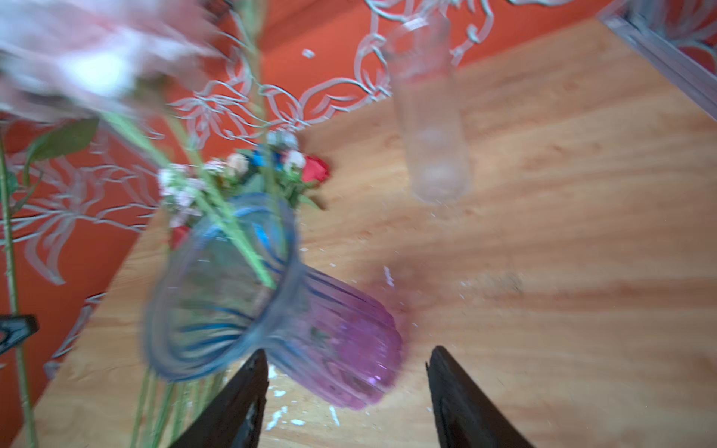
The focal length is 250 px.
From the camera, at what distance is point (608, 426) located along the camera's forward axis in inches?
7.60

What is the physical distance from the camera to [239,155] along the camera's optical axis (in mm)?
534

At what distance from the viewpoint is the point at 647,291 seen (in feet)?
0.736

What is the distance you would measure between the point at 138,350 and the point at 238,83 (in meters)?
0.572

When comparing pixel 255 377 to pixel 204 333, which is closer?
pixel 255 377

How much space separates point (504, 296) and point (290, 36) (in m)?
0.585

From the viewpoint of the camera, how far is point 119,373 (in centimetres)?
44.8

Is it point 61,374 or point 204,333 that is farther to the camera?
point 61,374

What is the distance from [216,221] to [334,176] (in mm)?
343

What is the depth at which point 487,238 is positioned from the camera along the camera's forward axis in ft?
1.011

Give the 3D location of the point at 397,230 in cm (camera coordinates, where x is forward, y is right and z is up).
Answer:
(36.8, 7.0, -2.0)

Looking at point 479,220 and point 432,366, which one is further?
point 479,220

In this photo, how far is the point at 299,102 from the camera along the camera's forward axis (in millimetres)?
640

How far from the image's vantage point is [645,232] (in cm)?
24.8

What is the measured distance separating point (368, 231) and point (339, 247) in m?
0.052

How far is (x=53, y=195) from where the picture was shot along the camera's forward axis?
61.1cm

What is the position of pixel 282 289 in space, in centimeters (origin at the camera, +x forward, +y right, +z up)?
(11.5, -3.1, -3.1)

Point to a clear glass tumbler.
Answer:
(430, 128)
